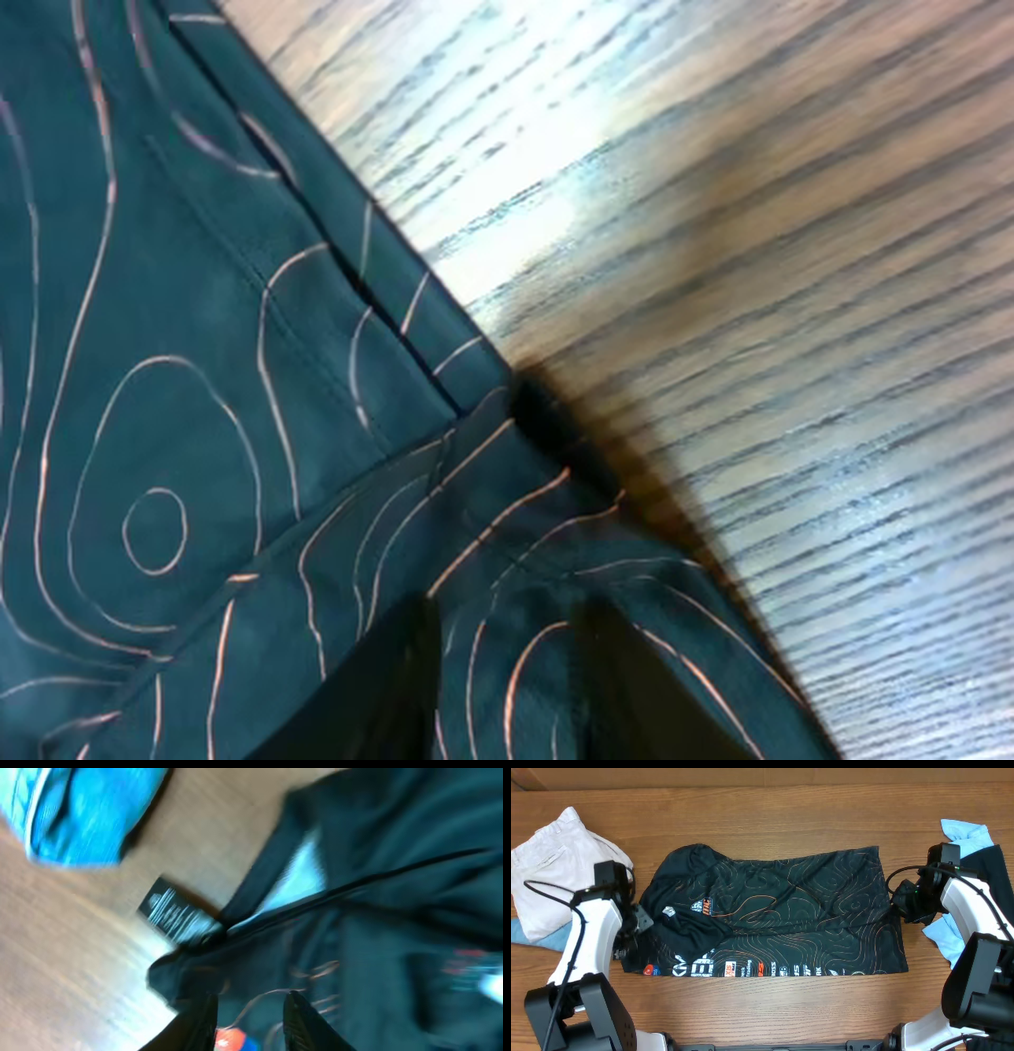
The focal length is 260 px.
**the black tag @ (173, 913) less than 5.6 cm from the end effector fingertips
Answer yes or no.**
no

